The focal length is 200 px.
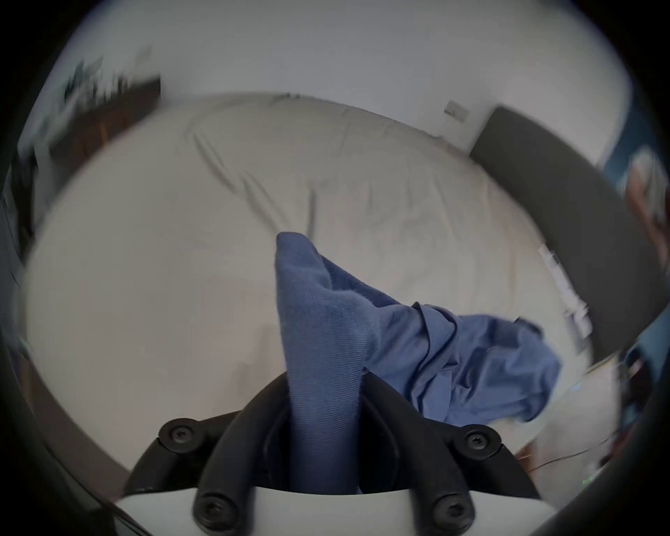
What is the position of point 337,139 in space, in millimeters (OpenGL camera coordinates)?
(5, 396, -526)

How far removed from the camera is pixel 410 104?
890 millimetres

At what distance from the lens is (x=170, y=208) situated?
0.863 ft

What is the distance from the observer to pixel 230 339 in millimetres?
185

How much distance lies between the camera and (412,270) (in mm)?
282

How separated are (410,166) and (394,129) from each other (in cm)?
46.1

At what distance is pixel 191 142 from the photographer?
40.5 cm

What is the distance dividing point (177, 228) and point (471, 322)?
0.467 m

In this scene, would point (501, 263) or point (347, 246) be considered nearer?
point (347, 246)

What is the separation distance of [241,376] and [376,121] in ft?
3.648

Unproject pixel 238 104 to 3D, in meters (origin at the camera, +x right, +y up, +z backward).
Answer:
(-0.471, 0.801, -0.673)

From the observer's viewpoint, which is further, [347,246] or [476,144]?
[476,144]

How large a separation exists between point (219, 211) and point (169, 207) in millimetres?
114

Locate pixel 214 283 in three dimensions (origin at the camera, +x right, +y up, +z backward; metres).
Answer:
(-0.149, -0.017, -0.215)

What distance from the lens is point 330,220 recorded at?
1.010 ft

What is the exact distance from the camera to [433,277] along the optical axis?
28.2cm

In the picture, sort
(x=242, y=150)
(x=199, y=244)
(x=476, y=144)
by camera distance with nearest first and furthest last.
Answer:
(x=199, y=244), (x=242, y=150), (x=476, y=144)

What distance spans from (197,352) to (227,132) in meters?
0.618

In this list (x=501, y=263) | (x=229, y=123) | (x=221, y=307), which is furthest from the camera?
(x=229, y=123)

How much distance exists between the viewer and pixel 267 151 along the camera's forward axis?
1.343 ft

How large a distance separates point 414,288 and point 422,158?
0.581m

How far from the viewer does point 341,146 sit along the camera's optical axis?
1.634ft

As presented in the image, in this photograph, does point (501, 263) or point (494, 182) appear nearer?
point (501, 263)
